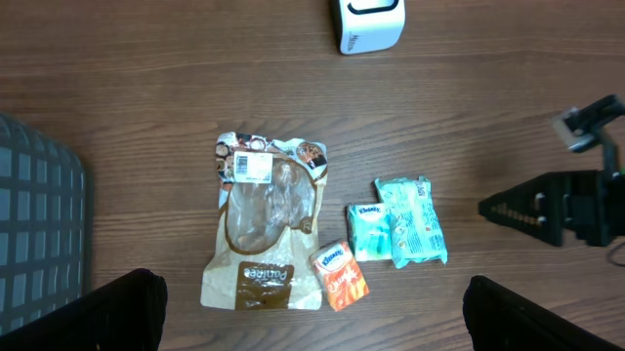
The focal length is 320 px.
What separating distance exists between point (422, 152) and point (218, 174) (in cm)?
29.4

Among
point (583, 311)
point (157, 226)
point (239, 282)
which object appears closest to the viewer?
point (239, 282)

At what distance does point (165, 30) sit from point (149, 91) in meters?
0.095

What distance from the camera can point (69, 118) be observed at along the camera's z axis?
433 mm

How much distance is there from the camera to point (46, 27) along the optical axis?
44.8cm

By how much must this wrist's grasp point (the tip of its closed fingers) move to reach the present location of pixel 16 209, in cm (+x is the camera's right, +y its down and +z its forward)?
(-25.4, -0.6, 17.3)

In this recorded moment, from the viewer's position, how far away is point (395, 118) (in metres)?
0.469

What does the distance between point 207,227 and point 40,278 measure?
17.6 cm

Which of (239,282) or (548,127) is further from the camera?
(548,127)

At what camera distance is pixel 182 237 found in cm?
42.3

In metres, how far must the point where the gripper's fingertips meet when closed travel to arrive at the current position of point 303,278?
0.325

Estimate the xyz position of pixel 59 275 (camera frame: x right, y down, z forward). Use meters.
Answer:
(-0.264, 0.103, 0.324)

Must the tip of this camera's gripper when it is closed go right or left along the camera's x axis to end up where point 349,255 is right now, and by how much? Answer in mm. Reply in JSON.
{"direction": "right", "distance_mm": 45}

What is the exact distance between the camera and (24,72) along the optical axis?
43.7cm

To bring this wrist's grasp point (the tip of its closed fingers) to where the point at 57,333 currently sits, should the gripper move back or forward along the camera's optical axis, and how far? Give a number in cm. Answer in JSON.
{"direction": "back", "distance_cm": 3.5}

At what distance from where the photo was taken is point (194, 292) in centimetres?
41.4

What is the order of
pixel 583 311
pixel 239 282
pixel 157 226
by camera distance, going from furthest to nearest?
pixel 583 311 → pixel 157 226 → pixel 239 282

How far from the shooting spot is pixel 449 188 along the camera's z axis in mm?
460

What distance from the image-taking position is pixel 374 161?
18.00 inches

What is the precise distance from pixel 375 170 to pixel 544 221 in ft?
0.698

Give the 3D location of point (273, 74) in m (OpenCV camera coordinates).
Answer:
(-0.059, -0.149, 0.464)

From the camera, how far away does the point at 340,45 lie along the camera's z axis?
45.4 cm

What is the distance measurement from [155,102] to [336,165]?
270 mm

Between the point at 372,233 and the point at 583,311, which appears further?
the point at 583,311

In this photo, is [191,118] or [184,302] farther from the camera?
[191,118]

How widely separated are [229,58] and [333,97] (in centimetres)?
16.1

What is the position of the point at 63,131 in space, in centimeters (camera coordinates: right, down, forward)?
(-34.3, -6.2, 43.0)
